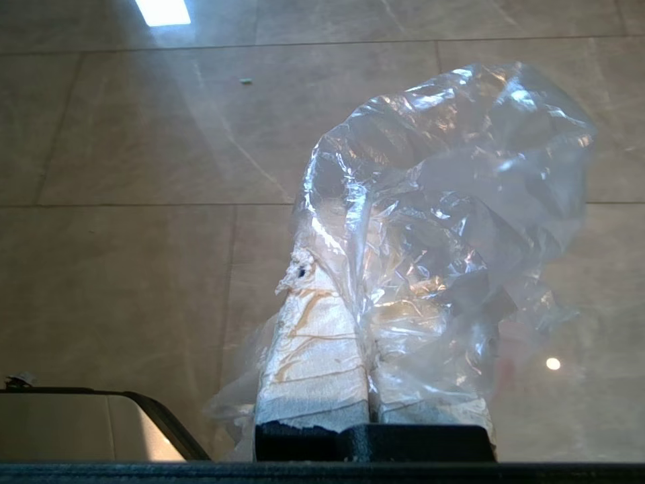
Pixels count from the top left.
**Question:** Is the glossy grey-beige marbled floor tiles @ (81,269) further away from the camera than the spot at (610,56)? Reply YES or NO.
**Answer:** NO

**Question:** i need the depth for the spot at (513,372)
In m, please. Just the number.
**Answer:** 0.667

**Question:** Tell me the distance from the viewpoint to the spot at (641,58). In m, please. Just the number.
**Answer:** 0.915

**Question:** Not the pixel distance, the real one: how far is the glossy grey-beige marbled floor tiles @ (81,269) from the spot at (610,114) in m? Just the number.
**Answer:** 1.057

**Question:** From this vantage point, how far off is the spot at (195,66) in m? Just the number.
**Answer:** 0.945

